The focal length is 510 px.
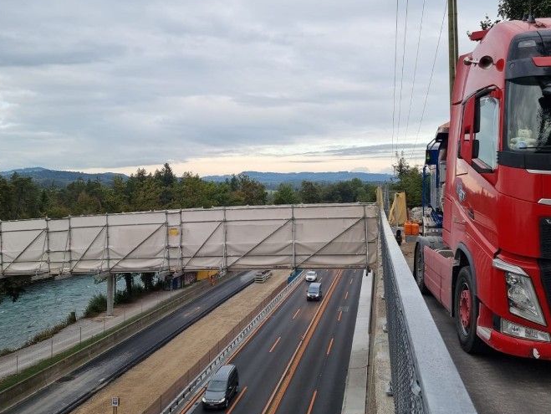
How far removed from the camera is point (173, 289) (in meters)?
55.7

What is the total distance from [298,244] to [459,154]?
16432mm

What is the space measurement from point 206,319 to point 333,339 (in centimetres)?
1156

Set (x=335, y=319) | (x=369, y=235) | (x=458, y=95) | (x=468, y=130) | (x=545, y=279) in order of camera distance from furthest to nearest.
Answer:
(x=335, y=319) → (x=369, y=235) → (x=458, y=95) → (x=468, y=130) → (x=545, y=279)

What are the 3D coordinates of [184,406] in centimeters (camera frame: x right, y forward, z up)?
(-451, 2558, -979)

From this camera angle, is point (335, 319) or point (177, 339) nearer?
point (177, 339)

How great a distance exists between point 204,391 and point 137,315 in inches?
711

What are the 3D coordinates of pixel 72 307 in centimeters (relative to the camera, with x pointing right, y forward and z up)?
(-2033, 5092, -997)

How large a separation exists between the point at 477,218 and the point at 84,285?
6375cm

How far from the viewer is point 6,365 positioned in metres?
32.1

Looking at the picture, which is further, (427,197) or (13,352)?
(13,352)

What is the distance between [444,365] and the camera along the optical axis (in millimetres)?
2093

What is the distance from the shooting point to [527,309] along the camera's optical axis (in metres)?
5.26

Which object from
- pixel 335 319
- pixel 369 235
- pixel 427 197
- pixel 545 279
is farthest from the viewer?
pixel 335 319

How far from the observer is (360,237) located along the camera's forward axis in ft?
75.3

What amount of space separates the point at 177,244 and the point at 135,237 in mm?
2514

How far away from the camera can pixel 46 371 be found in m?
28.6

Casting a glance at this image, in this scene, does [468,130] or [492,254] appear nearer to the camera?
[492,254]

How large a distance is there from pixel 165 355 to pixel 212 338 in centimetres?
463

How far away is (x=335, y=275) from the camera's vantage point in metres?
68.7

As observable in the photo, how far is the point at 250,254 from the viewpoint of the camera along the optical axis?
79.0 feet

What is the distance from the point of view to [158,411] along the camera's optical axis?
24296 millimetres

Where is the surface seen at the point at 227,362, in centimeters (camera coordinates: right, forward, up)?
(-314, 3325, -993)
